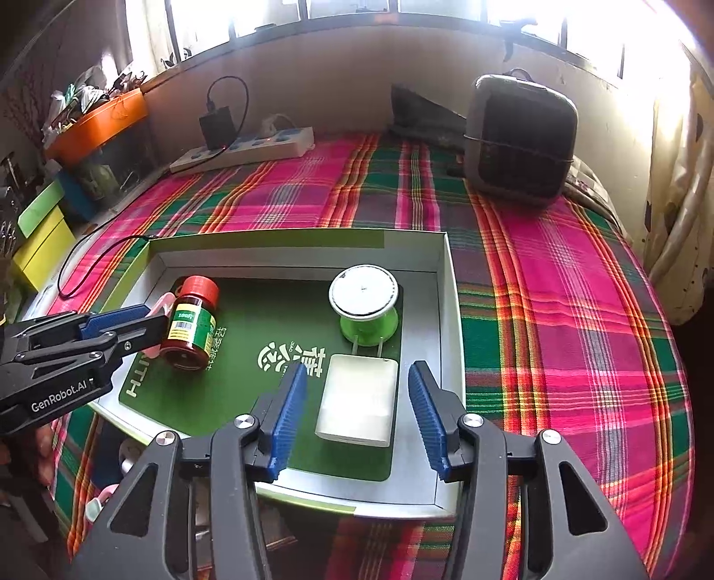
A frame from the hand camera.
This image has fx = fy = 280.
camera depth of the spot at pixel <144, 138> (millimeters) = 398
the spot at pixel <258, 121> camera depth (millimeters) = 399
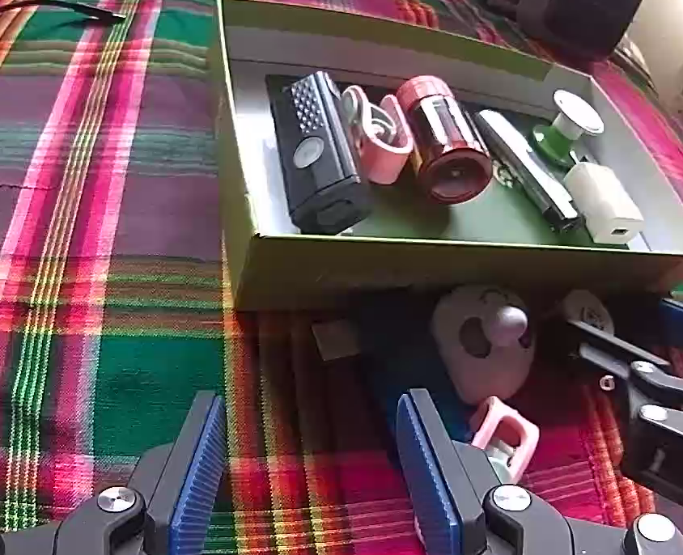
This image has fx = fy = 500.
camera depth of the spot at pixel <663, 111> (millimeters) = 449
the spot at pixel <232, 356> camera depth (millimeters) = 143
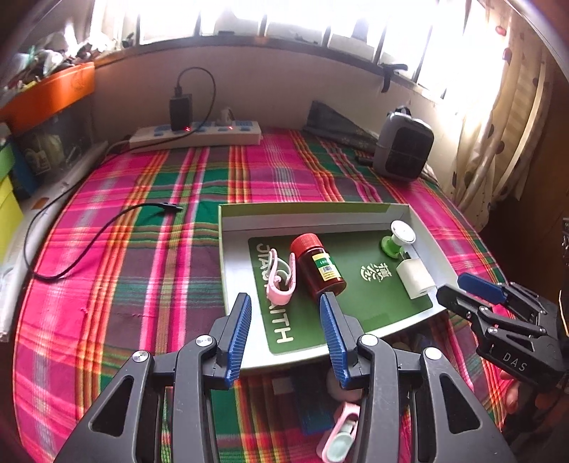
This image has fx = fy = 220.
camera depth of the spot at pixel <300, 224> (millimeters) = 234
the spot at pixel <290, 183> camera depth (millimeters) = 306
